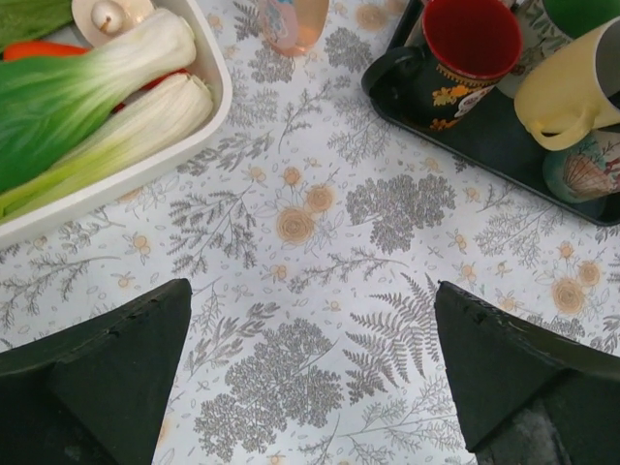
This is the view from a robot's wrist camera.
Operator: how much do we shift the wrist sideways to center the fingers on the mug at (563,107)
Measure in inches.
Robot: Right 8.4 inches.
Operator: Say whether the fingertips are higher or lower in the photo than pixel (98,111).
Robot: Lower.
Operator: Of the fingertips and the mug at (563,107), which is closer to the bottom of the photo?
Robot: The fingertips.
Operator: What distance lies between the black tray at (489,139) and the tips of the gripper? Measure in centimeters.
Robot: 44.0 centimeters.
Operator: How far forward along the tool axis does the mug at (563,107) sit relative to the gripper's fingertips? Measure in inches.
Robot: 9.0 inches.
